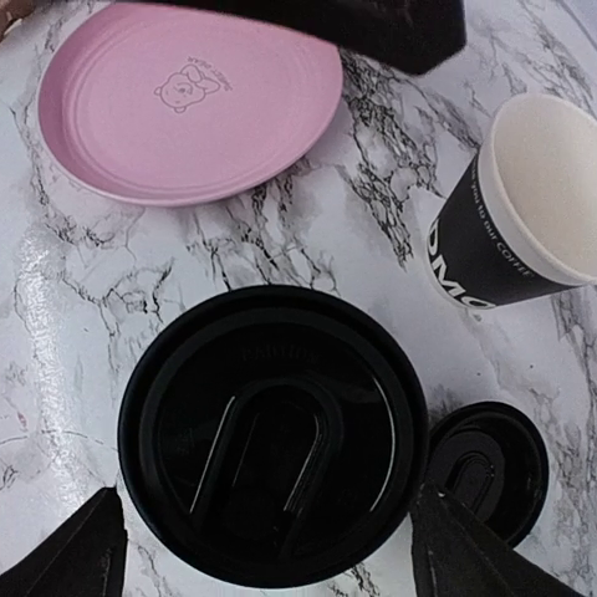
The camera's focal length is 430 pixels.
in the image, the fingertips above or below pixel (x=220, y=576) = above
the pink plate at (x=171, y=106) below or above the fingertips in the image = above
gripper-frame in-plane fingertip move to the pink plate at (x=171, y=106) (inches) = 2.4 to the left, then 3.4 up
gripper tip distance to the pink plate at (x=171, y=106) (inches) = 9.8
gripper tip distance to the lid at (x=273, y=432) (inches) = 1.1
